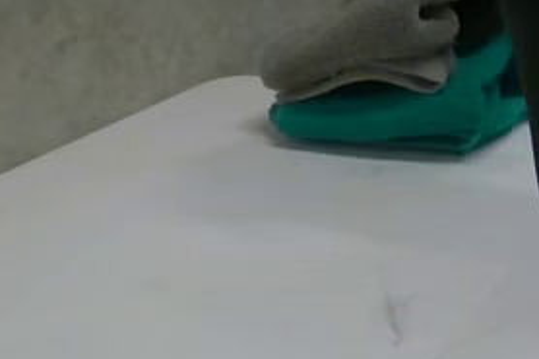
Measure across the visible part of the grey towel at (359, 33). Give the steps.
Actual size ≈ 14.4 cm
Edge pixels: (281, 39), (457, 27)
Apparent size = sqrt((457 - 281)^2 + (39 - 27)^2) = 176 px
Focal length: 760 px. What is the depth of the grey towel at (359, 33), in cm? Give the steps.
Depth = focal length * actual size / apparent size = 760 * 14.4 / 176 = 62.2 cm
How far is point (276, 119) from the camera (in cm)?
69.1
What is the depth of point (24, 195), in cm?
72.7
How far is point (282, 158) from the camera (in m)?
0.68
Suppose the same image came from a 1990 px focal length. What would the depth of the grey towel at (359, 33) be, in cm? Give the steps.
Depth = focal length * actual size / apparent size = 1990 * 14.4 / 176 = 162.8 cm
